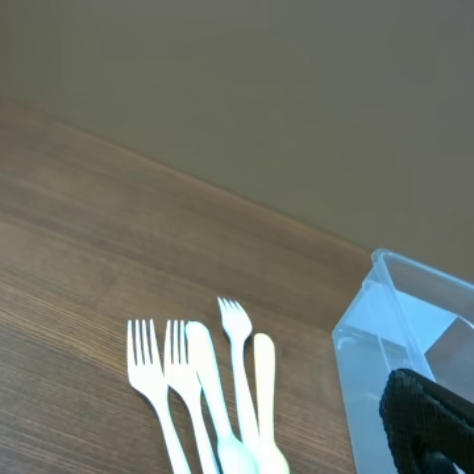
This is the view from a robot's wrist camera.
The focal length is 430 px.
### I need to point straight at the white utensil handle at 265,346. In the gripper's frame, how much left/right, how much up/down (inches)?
Move 2.7 in to the right and 6.9 in down.

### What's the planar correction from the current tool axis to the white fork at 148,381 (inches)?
In gripper coordinates, pointing the fingers straight at the white fork at 148,381 calls for a shift of 1.0 in to the left and 6.0 in down.

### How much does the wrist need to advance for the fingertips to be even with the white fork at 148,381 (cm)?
15.7 cm.

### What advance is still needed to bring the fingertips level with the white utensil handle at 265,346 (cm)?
21.9 cm ahead.

